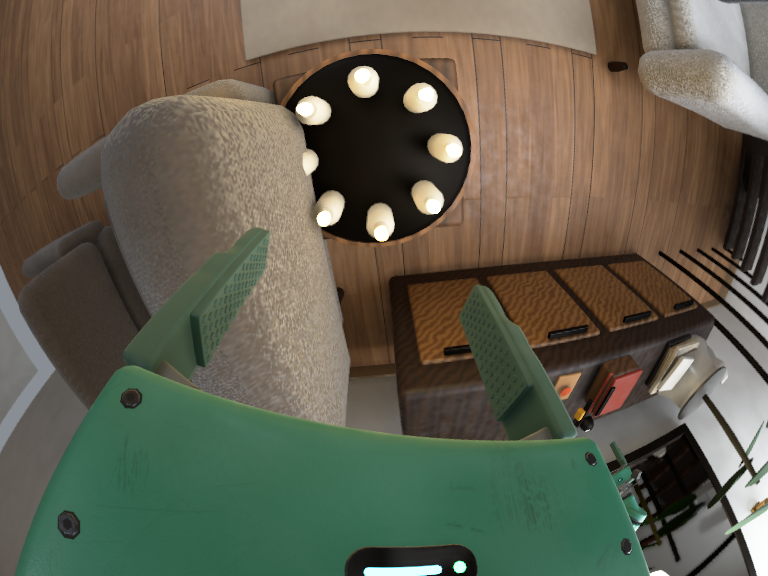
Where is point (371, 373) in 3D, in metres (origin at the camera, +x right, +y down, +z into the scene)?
(-0.076, 0.522, 1.766)

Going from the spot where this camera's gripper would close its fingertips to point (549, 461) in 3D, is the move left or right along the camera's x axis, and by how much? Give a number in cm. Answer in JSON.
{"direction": "right", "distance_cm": 4.1}

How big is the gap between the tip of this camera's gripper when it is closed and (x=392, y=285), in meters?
1.262

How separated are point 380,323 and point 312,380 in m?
1.109

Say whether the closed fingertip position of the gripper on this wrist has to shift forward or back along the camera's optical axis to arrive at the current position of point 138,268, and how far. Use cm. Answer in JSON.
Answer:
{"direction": "forward", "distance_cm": 11.5}

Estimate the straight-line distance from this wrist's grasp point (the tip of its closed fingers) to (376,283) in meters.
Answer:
1.377

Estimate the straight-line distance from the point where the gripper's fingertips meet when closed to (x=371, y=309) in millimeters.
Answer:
1465

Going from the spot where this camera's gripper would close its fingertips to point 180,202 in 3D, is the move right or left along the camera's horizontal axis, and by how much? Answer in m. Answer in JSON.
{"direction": "left", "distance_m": 0.202}

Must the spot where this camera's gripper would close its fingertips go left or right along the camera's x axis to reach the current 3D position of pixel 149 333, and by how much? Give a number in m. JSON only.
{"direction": "left", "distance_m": 0.054}

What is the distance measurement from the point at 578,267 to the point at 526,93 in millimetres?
907

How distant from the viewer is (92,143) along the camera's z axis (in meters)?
0.979

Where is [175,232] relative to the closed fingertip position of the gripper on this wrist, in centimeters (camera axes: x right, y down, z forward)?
(-20.9, -5.2, 10.6)

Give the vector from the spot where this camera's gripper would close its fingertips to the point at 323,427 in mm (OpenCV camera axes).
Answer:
(-4, 29, -101)

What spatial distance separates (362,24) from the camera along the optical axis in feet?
2.853

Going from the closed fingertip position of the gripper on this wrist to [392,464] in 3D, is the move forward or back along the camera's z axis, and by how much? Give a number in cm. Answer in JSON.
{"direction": "back", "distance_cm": 10.4}

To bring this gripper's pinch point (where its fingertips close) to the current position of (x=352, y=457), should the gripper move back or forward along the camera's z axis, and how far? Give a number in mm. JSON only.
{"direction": "back", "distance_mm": 105}

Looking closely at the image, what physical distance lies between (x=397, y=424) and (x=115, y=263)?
1.642 metres

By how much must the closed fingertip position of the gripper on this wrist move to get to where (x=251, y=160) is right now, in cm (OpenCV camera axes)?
(-17.7, -17.1, 21.2)

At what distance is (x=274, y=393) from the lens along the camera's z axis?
0.411 metres

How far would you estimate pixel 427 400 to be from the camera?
86.1cm
